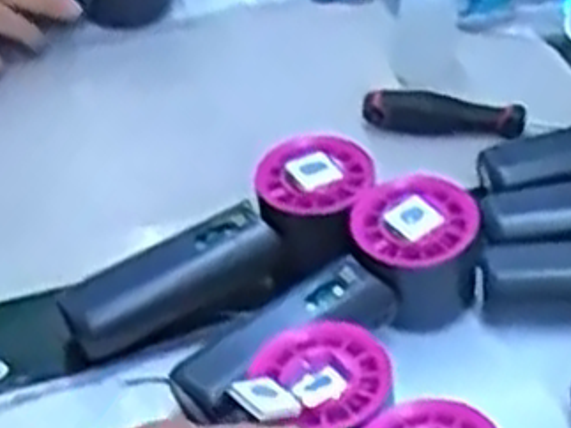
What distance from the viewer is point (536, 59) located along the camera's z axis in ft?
2.467

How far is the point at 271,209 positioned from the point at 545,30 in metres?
0.286

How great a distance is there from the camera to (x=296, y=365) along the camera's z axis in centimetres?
49.6

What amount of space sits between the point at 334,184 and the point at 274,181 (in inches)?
1.16

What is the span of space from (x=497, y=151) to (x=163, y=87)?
0.699 feet

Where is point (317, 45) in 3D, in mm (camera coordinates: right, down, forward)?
(20, -105, 772)

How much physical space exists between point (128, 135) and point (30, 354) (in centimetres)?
18.8

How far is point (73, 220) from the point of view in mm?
670

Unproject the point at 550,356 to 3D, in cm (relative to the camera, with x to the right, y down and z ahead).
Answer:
(11.9, 6.4, 54.0)

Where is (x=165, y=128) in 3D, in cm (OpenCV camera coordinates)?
(-6.9, -4.9, 72.1)

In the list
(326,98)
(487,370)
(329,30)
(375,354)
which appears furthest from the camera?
(329,30)

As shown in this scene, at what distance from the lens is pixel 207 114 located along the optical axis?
725mm

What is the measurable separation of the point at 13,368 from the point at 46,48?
0.832 ft

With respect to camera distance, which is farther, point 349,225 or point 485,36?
point 485,36

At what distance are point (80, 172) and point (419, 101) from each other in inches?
7.61

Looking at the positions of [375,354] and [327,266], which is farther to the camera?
[327,266]

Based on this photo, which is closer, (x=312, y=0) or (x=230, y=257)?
(x=230, y=257)

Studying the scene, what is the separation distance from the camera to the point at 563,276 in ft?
1.861

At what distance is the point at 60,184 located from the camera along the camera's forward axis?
68.9 cm

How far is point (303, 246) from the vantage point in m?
0.570

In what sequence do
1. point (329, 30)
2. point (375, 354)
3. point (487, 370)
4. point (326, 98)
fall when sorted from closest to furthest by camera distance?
point (375, 354) → point (487, 370) → point (326, 98) → point (329, 30)

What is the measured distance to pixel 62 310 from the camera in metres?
0.576

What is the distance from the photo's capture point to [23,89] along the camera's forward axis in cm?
74.4
